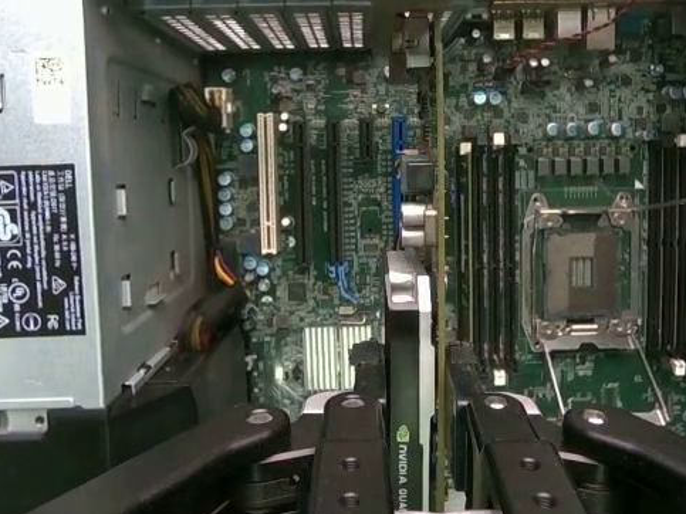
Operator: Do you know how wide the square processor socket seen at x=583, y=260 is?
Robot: 49 mm
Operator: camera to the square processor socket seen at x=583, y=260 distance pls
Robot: 358 mm
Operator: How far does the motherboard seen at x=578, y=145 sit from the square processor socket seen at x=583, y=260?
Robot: 74 mm
